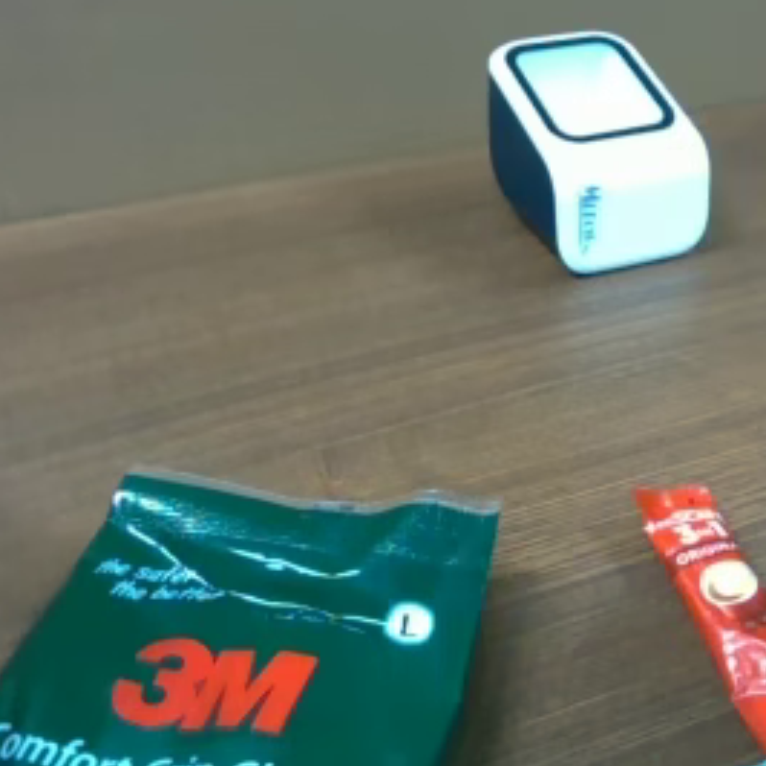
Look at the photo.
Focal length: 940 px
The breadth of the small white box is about 4.7 inches.
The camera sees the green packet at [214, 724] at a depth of 10.0 inches.
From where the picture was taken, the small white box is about 18.2 inches away.
